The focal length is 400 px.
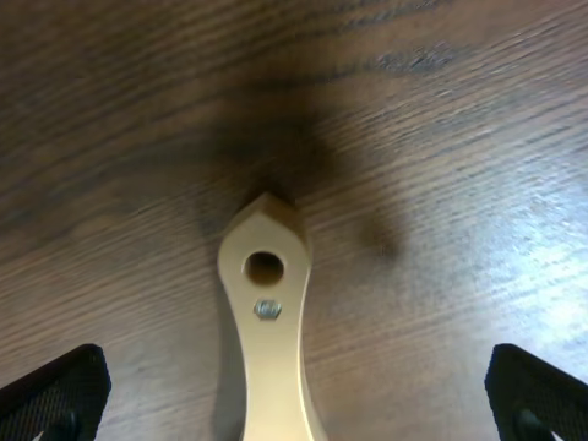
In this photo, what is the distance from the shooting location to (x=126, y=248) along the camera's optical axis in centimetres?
12.5

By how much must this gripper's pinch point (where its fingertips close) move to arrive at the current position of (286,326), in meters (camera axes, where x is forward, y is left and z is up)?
(0.019, 0.002, 0.004)

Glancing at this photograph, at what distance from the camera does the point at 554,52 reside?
99 mm

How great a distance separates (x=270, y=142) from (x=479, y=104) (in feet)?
0.19

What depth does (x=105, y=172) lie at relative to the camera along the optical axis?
0.12 metres

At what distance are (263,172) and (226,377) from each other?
0.08 meters

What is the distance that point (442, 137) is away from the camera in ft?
0.35

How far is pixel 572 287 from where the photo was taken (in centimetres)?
12.4

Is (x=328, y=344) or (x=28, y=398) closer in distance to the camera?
(x=28, y=398)

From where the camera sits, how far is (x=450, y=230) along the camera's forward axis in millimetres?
118

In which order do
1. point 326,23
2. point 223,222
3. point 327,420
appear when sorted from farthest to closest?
point 327,420
point 223,222
point 326,23

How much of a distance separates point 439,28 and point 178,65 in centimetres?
6.7

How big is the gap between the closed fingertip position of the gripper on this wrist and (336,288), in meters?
0.04

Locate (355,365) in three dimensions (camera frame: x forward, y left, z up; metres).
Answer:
(0.139, -0.022, -0.051)

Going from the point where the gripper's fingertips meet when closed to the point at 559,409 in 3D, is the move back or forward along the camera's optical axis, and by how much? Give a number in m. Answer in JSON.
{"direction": "back", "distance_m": 0.025}

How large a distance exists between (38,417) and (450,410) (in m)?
0.13

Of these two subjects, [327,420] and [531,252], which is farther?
[327,420]

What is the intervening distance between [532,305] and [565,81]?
0.07 m

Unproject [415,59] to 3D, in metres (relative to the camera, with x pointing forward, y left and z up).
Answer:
(0.101, -0.031, 0.041)

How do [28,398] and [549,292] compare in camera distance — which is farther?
[549,292]

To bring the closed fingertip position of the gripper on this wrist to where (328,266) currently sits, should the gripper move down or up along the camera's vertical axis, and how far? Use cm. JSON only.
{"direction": "up", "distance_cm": 2.0}

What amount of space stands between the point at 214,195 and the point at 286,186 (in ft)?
0.07

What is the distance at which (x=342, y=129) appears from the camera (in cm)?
10.8

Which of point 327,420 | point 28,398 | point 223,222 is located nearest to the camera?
point 28,398

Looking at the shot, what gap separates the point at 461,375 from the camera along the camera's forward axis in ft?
0.46

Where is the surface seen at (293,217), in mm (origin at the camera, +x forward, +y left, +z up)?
(113, 0, 1)

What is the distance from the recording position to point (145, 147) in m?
0.11
